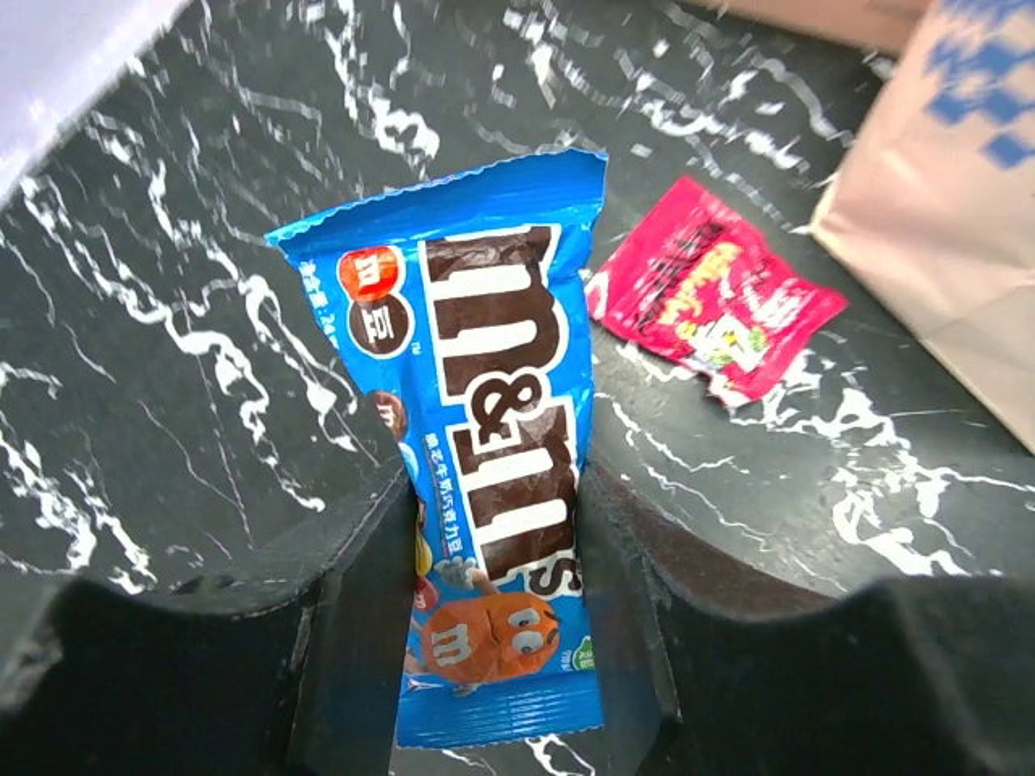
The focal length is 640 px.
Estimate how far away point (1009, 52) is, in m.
0.184
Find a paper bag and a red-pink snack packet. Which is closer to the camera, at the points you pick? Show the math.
Paper bag: at (925, 210), depth ≈ 25.1 cm
Red-pink snack packet: at (696, 290), depth ≈ 31.6 cm
Compare the depths: 25.1 < 31.6
Closer: paper bag
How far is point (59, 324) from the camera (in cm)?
39.2
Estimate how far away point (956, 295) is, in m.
0.267
